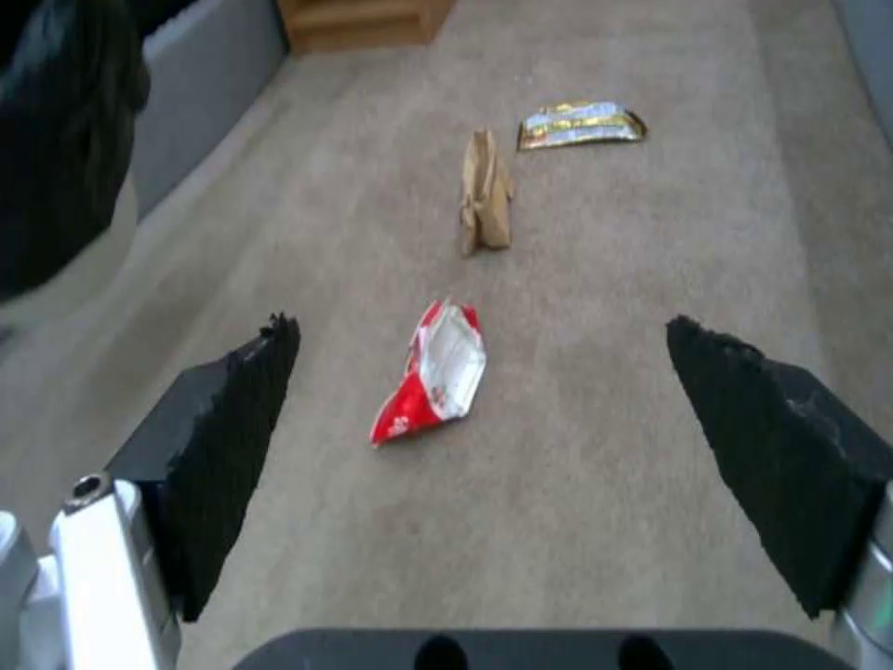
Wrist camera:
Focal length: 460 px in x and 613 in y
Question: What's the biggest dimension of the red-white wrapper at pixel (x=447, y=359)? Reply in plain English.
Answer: About 6 inches.

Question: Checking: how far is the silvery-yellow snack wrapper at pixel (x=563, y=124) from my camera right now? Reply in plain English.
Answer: Roughly 30 inches from the viewpoint.

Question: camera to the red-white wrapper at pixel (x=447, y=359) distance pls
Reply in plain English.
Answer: Maybe 19 inches.

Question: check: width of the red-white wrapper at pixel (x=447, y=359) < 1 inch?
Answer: no

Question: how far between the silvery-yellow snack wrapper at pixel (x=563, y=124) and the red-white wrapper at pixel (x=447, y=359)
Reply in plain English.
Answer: ~17 inches

